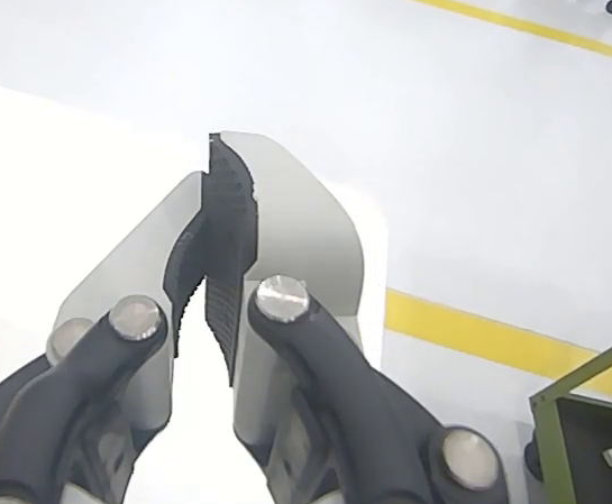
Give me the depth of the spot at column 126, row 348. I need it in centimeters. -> 8.2 centimeters
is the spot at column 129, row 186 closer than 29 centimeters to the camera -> nope
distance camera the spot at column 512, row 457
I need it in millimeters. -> 1143 millimeters
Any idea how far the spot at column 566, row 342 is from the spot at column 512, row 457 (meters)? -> 0.339 meters
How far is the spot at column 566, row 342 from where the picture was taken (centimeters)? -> 134.6 centimeters
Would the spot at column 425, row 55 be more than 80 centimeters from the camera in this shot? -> yep
